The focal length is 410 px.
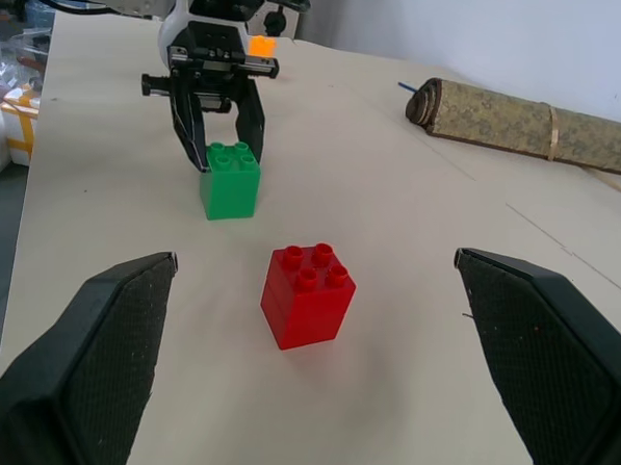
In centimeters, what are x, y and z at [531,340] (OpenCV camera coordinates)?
(3.9, 1.9, 7.4)

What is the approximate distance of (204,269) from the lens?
0.230 metres

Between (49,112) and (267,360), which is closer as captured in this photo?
(267,360)

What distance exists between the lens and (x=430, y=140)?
50.4cm

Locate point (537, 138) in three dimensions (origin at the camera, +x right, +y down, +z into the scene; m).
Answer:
(0.293, -0.121, 0.534)

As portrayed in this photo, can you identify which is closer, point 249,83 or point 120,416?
point 120,416

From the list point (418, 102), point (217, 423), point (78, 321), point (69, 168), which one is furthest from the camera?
point (418, 102)

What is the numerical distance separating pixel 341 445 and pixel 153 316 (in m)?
0.113

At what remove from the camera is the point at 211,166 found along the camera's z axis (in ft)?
0.833

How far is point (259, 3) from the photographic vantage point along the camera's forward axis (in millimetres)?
263

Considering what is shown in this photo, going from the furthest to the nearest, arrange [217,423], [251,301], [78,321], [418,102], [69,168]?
[418,102]
[69,168]
[251,301]
[217,423]
[78,321]

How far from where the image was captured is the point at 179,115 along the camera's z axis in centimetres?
26.4

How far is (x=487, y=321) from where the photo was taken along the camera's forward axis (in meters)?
0.091

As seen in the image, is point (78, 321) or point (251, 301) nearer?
point (78, 321)

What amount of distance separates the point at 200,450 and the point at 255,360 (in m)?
0.047

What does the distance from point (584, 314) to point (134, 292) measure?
0.079m

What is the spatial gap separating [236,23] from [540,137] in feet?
1.408

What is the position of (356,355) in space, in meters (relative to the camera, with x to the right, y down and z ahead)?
(0.023, 0.061, 0.206)

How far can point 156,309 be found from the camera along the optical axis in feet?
0.292

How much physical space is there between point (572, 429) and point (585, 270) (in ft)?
1.045

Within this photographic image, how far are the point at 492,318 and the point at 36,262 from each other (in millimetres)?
218

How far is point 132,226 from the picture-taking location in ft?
0.810

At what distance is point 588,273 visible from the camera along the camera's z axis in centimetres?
32.9
